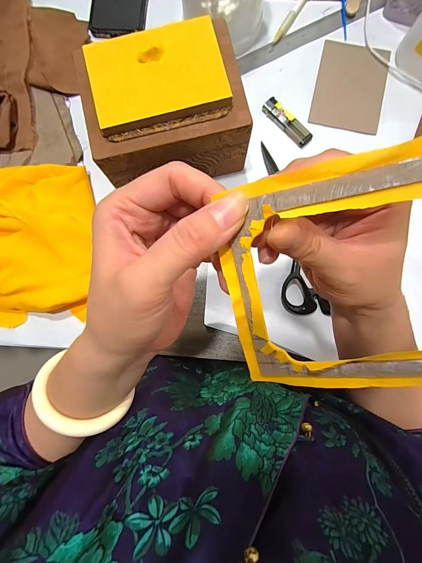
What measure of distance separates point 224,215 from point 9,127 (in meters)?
0.44

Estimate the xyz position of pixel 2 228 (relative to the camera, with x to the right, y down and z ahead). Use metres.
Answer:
(-0.259, -0.066, 0.342)

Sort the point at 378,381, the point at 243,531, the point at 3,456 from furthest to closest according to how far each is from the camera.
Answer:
the point at 3,456
the point at 243,531
the point at 378,381

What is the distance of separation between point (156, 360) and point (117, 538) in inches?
7.80

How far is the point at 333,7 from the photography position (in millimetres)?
423

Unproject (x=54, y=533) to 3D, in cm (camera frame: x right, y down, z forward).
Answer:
(-9.2, 14.8, 16.2)

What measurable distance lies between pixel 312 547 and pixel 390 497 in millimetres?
75

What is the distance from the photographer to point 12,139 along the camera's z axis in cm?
39.6

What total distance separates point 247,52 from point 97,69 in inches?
9.79

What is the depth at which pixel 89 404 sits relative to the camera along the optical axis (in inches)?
8.19

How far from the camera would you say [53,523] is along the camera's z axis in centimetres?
16.6

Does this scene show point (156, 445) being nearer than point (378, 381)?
No

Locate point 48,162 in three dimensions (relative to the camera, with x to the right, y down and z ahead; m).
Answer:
(-0.234, -0.171, 0.397)

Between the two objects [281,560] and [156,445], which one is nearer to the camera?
[281,560]

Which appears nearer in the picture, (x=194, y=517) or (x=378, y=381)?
(x=378, y=381)

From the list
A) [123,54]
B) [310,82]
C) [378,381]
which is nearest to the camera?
[378,381]

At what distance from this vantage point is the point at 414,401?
257 millimetres

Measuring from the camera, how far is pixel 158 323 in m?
0.14

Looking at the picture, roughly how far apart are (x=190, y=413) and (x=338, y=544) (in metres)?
0.13

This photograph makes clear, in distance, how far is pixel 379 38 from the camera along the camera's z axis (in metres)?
0.41

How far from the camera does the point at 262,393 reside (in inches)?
10.48

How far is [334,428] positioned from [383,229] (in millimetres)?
171

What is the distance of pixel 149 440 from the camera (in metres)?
0.21
